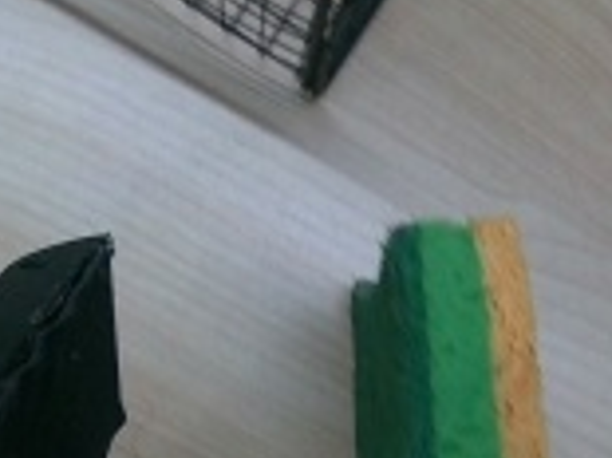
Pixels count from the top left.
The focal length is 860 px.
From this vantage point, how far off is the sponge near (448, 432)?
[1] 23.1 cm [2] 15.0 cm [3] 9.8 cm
2
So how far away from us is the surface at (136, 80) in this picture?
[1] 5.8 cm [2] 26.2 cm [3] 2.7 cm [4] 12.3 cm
2
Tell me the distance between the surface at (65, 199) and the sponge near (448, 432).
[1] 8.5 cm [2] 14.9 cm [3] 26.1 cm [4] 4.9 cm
2
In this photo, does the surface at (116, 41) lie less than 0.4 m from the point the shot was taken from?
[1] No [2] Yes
2
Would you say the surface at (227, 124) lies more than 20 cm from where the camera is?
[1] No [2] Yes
2
